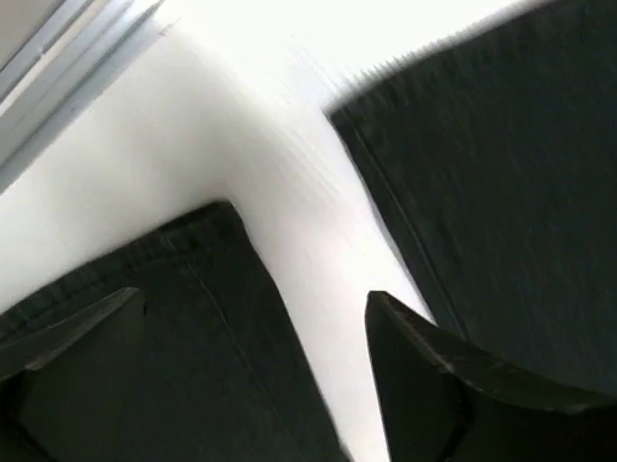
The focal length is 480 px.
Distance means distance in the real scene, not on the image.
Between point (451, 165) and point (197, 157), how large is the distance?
0.449 feet

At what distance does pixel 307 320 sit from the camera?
0.293 metres

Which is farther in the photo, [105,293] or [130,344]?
[105,293]

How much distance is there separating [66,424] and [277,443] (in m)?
0.243

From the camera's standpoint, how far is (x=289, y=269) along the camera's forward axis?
0.928 feet

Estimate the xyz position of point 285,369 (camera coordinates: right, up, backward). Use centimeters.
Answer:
(-1.4, -8.7, -29.8)

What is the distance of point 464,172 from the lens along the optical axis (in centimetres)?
26.2

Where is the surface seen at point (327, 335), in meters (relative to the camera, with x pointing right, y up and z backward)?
(0.011, -0.064, -0.295)

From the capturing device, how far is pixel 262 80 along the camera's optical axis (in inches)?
9.98

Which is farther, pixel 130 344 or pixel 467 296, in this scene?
pixel 467 296

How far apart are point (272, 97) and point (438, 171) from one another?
0.318 feet

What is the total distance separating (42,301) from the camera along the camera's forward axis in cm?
28.6

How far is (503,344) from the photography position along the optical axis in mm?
291

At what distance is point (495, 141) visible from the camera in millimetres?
258

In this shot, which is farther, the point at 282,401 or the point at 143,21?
the point at 282,401

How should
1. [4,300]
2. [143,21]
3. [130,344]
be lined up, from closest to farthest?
[130,344] < [143,21] < [4,300]

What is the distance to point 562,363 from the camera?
11.58 inches

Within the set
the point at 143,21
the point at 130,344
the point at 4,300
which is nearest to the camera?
the point at 130,344

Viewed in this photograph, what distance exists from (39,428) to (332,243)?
0.683ft

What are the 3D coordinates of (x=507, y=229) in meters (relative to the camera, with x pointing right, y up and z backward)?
(0.108, 0.001, -0.271)

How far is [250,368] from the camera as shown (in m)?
0.298

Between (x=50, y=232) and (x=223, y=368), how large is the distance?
0.441 ft

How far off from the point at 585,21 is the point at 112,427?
0.270m
